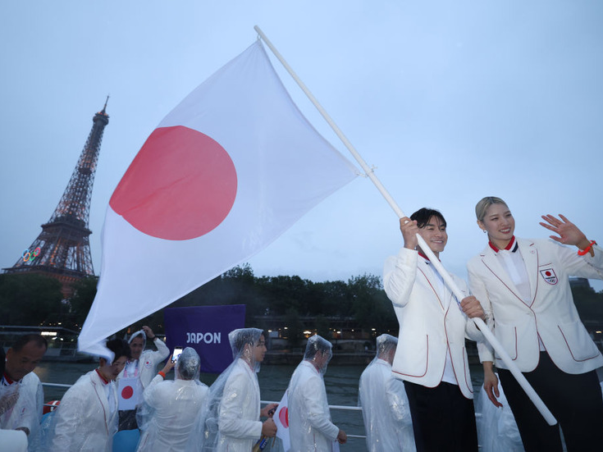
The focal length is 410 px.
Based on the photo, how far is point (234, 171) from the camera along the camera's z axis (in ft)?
10.7

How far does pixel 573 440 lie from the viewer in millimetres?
2082

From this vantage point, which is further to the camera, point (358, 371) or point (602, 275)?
point (358, 371)

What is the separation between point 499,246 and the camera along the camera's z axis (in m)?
2.56

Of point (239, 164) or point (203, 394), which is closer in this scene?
point (239, 164)

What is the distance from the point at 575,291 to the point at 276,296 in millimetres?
33648

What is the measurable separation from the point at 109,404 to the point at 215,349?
300 centimetres

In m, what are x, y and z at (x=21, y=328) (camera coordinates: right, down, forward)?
(-30.16, 11.10, 46.34)

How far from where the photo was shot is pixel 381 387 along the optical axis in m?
4.65

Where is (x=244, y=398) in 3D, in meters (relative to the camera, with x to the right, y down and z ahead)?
(-0.54, 1.65, 3.96)

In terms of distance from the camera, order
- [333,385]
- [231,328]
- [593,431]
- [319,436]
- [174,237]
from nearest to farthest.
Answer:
[593,431] → [174,237] → [319,436] → [231,328] → [333,385]

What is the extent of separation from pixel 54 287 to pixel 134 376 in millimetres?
56199

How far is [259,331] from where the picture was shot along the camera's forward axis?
475cm

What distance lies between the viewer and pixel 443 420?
2218mm

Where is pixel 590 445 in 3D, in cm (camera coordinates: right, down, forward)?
(149, 114, 203)

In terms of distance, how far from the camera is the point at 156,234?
3006 millimetres

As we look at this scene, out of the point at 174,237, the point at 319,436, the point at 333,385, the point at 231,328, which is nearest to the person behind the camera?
the point at 174,237

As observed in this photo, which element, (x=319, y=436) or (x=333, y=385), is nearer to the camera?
(x=319, y=436)

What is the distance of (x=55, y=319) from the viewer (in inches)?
2026

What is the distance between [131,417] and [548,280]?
21.3ft

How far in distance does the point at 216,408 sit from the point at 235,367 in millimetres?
516

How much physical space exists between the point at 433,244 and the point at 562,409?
1198 mm

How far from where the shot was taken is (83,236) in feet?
200
